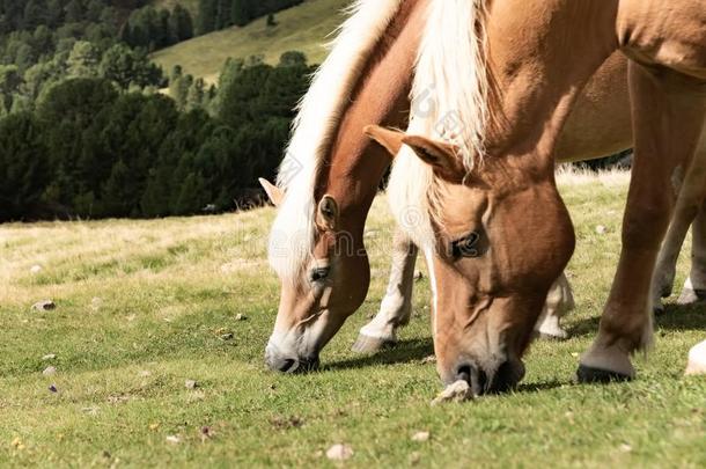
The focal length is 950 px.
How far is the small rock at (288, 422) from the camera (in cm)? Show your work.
Endpoints: (271, 424), (302, 420)
Real size ≈ 15.6 cm
Size in pixels = √((302 - 271)² + (424 - 420)²) = 31 px
Depth = focal length × real size / size in pixels = 950 × 15.6 / 31 = 478.1 cm
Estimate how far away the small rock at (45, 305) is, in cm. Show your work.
Endpoints: (32, 306), (56, 304)
Real size ≈ 32.1 cm
Size in pixels = √((56 - 32)² + (306 - 304)²) = 24 px
Depth = focal length × real size / size in pixels = 950 × 32.1 / 24 = 1270.6 cm
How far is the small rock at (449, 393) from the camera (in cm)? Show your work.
Endpoints: (431, 402), (472, 395)
Real size ≈ 19.9 cm
Size in pixels = √((472 - 431)² + (402 - 395)²) = 42 px
Depth = focal length × real size / size in pixels = 950 × 19.9 / 42 = 450.1 cm
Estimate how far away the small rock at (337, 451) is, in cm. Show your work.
Endpoints: (325, 452), (352, 452)
Real size ≈ 10.7 cm
Size in pixels = 352 - 325 = 27 px
Depth = focal length × real size / size in pixels = 950 × 10.7 / 27 = 376.5 cm
